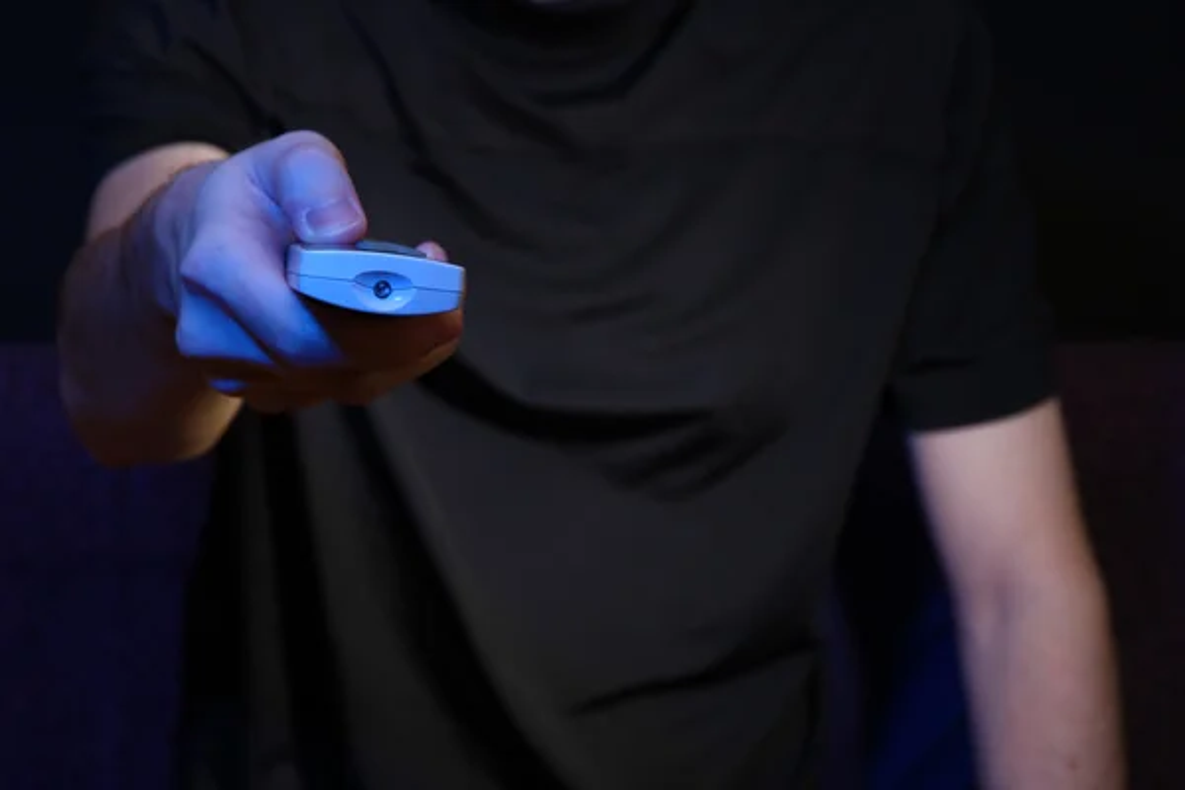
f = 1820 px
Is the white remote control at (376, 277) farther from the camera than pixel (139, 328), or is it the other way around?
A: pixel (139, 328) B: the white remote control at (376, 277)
A
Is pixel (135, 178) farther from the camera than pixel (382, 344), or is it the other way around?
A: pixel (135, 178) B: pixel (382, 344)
A
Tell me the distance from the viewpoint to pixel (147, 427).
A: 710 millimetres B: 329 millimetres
A
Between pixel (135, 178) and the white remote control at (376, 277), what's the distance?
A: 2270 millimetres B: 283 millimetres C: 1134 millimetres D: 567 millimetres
B
